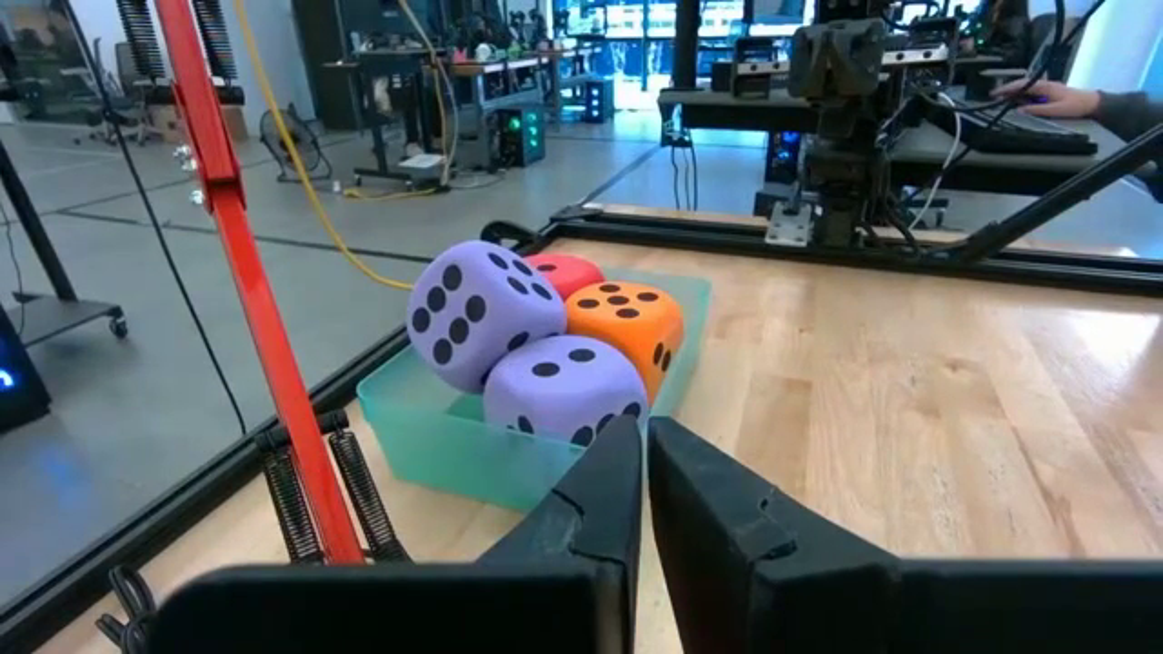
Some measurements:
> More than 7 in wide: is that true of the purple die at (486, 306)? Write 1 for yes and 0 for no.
0
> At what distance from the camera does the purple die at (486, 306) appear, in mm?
about 379 mm
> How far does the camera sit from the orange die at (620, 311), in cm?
about 43.3 cm
